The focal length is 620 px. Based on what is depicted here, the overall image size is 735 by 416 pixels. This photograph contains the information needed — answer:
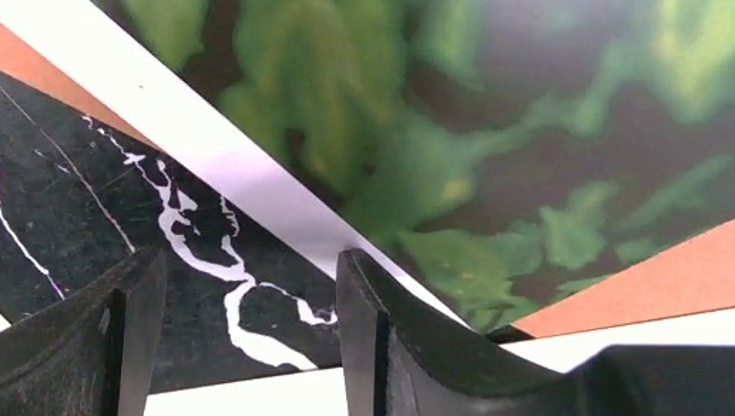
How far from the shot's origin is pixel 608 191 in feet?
0.461

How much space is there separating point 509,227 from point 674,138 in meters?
0.037

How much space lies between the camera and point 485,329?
0.170 meters

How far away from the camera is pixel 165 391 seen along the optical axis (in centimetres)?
19.1

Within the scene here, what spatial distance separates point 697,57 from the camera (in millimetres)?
121

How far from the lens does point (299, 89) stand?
4.81 inches

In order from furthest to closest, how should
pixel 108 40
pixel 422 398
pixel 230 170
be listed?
pixel 230 170
pixel 108 40
pixel 422 398

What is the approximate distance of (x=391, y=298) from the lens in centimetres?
10.8

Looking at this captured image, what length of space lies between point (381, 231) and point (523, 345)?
5.7 cm

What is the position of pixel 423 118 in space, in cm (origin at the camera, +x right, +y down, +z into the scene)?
(1.1, -1.8, 12.8)

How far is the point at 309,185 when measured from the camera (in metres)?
0.138

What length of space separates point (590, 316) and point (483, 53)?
0.268 ft

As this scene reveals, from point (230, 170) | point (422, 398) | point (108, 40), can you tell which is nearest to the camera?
point (422, 398)

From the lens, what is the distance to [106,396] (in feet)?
0.308

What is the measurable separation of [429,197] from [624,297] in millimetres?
59

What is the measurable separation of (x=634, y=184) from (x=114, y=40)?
4.40 inches

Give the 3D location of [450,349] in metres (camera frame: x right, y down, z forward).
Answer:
(0.011, 0.019, 0.087)

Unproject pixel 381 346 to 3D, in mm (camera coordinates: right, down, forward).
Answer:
(2, 20, 92)

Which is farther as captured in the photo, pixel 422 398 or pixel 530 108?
pixel 530 108

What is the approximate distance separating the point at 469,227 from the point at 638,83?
4.5 centimetres

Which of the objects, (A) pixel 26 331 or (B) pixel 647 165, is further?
(B) pixel 647 165

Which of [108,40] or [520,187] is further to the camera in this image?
[520,187]

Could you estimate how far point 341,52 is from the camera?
117 mm
